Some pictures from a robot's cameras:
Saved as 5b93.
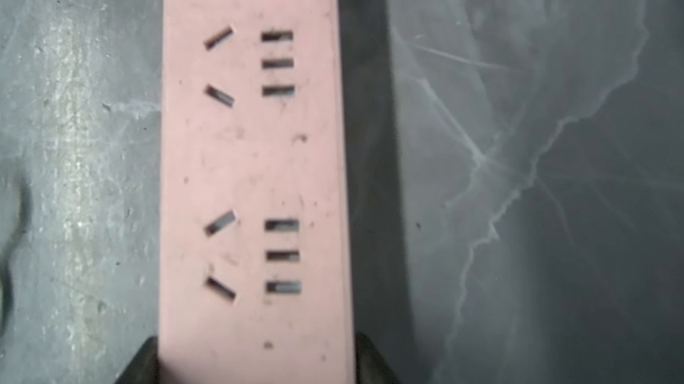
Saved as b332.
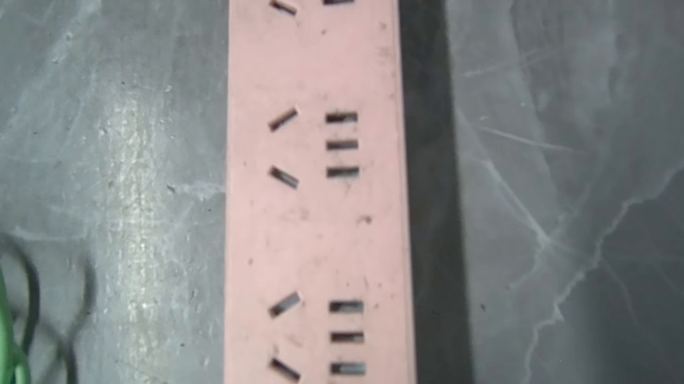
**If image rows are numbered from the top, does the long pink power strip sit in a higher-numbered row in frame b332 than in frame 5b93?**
yes

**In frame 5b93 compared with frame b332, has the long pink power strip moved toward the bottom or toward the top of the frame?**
toward the top

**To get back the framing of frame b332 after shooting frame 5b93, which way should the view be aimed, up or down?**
up

